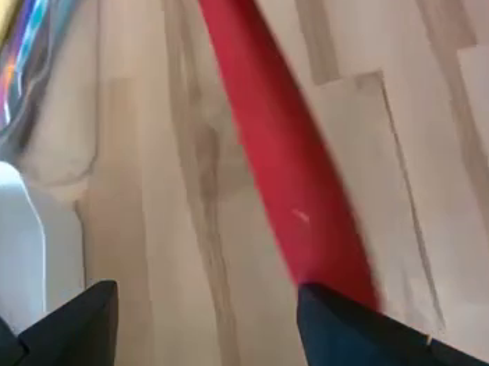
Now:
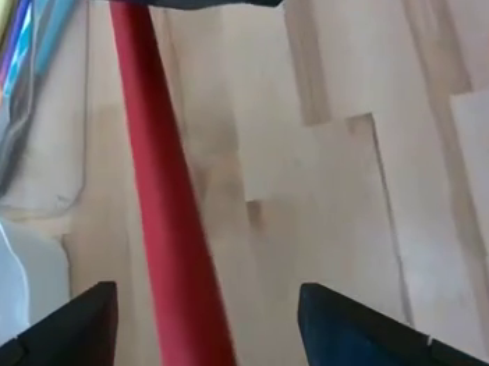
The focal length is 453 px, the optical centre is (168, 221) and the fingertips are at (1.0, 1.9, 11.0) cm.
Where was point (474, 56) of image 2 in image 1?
[478, 13]
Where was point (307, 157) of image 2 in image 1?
[318, 117]
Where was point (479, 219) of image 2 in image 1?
out of view
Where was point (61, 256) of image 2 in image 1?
[77, 225]
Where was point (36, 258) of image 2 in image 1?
[54, 220]
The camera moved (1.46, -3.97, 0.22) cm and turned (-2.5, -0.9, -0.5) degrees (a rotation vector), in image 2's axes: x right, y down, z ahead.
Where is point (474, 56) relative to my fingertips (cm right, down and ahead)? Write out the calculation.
Match in image 1: (478, 13)
Lens distortion: small
Without the rotation = (478, 13) rotated by (2.5, 0.9, 0.5) degrees = (497, -11)
Shift in y = -11 - 56 = -67 px
Pixels from centre = -11 - 221 = -232 px
Depth = (focal length × move down - pixels from centre × move ahead) / shift = (453 × (-3.97) - (-232) × 0.22) / (-67) = (-1798.41 - (-51.04)) / (-67) = -1747.37 / (-67) = 26.1 cm
Right of the camera ≈ 17.9 cm
Down from the camera ≈ -9.7 cm
From the fingertips = (right, down, depth) - fingertips = (17.9, -9.7, 26.1) - (1.0, 1.9, 11.0) = (16.9, -11.6, 15.1) cm
Between the fingers? no
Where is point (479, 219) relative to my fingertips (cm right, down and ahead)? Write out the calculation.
Match in image 1: out of view, so can't triangulate
Estimated depth ≈ 24.6 cm
Right of the camera ≈ 17.1 cm
Down from the camera ≈ -0.1 cm
From the fingertips = (right, down, depth) - fingertips = (17.1, -0.1, 24.6) - (1.0, 1.9, 11.0) = (16.1, -2.0, 13.6) cm
Between the fingers? no
